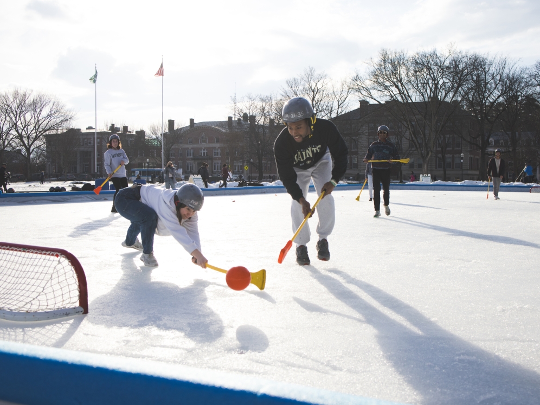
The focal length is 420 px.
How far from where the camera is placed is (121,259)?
12.8 ft

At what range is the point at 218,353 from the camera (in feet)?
5.79

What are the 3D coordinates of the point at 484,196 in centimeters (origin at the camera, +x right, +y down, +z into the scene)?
(740, -21, 1456)

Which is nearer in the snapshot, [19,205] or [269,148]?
[19,205]

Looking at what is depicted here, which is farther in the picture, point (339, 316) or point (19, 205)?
point (19, 205)

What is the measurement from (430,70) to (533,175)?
1201 centimetres

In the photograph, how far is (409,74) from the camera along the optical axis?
35490mm

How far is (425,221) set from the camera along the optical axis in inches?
271

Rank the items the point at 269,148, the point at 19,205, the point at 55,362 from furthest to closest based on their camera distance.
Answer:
the point at 269,148 → the point at 19,205 → the point at 55,362

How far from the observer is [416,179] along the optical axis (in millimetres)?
51436

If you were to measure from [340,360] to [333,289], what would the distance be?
115 centimetres

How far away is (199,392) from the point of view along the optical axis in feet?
3.96

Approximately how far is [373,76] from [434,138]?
328 inches

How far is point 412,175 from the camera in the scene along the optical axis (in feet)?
129

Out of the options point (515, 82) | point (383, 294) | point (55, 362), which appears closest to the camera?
point (55, 362)

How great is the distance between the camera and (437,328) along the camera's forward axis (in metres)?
2.06

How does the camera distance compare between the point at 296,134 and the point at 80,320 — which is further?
the point at 296,134

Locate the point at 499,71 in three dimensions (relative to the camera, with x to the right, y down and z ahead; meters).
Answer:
(20.75, -11.81, 38.10)

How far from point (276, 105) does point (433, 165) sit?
981 inches

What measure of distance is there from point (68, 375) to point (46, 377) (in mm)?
90

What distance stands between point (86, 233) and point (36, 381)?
4.45 metres

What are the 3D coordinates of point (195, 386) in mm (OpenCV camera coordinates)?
(-213, 526, 1211)

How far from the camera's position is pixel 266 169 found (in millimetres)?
77196
